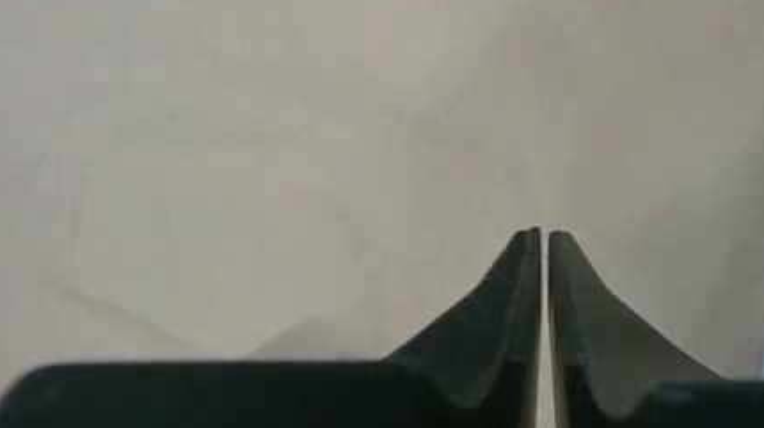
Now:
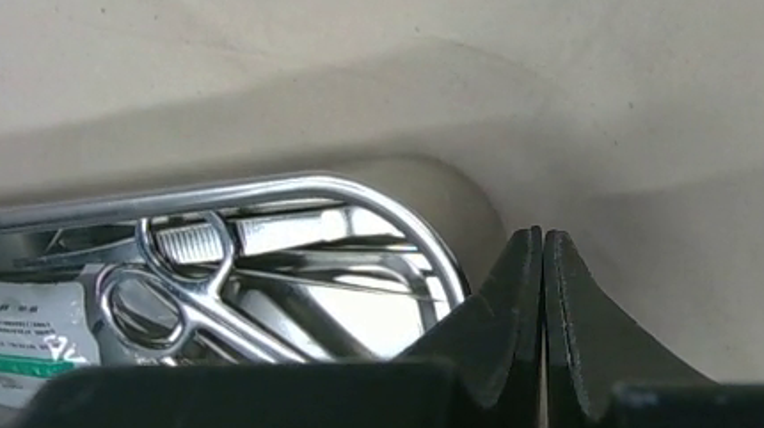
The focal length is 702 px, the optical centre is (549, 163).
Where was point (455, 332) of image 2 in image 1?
on the gripper
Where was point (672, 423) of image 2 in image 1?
on the gripper
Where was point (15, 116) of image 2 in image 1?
out of view
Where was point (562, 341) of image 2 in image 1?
on the gripper
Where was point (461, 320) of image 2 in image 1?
on the gripper
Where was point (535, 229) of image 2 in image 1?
on the gripper
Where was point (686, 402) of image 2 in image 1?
on the gripper
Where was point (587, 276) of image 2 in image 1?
on the gripper
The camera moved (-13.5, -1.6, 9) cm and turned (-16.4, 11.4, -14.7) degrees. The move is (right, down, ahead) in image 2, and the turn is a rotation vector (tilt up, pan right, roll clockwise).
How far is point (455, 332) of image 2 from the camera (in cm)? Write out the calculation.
In image 1: it moves with the camera, so can't triangulate
Estimated depth ~ 8.9 cm
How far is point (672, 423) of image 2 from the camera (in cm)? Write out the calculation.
In image 1: it moves with the camera, so can't triangulate
Estimated depth ~ 3.2 cm
